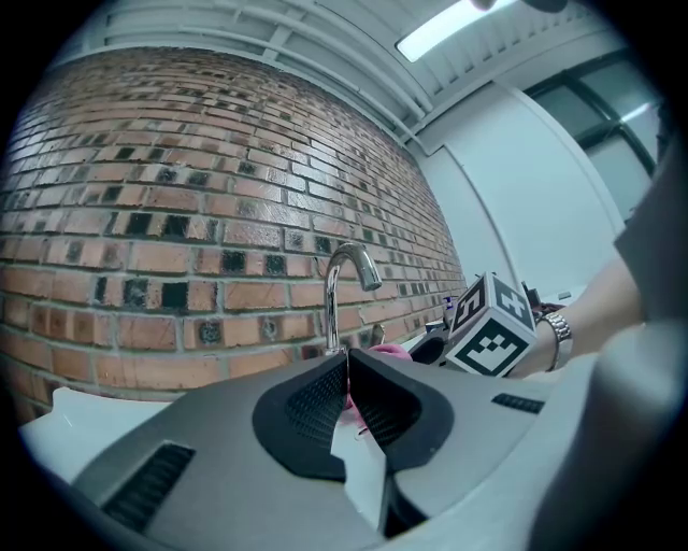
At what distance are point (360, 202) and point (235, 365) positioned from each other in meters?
0.578

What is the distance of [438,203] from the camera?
139.7 cm

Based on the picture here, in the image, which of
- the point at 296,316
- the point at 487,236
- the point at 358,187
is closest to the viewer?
the point at 296,316

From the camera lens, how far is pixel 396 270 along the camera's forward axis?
567mm

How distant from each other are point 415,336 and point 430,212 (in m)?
0.970

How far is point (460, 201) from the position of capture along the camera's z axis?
4.032 ft

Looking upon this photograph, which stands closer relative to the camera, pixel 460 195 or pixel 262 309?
pixel 262 309

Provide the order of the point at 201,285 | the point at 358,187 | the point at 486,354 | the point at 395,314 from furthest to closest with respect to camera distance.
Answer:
the point at 358,187 > the point at 395,314 > the point at 201,285 > the point at 486,354

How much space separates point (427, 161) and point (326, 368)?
2075 millimetres

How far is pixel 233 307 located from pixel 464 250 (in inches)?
61.84

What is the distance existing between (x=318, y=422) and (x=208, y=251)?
308mm

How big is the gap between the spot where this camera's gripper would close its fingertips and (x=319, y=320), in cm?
24.0

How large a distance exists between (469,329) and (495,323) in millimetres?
23

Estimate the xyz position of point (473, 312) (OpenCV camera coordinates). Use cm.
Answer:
(11.6, 3.6, 12.4)

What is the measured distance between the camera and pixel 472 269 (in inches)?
45.57

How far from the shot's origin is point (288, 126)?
45.0 cm

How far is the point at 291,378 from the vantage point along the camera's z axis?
0.217 ft

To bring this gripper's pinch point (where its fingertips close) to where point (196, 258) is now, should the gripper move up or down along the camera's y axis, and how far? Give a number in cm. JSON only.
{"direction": "up", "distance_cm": 7.8}

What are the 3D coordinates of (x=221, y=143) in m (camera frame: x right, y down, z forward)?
(-0.319, -0.331, 0.285)

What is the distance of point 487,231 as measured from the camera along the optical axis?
1.058 m

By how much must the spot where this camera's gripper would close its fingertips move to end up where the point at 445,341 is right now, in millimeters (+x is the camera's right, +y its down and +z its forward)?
(125, 39, 79)

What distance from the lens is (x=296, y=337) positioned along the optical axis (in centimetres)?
29.4

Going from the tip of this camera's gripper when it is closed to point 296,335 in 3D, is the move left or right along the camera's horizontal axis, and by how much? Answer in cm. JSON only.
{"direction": "left", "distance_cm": 10.6}

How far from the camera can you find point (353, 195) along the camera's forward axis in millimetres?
542

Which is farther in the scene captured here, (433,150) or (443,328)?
(433,150)

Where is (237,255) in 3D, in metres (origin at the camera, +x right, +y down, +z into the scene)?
(-0.204, -0.032, 0.266)
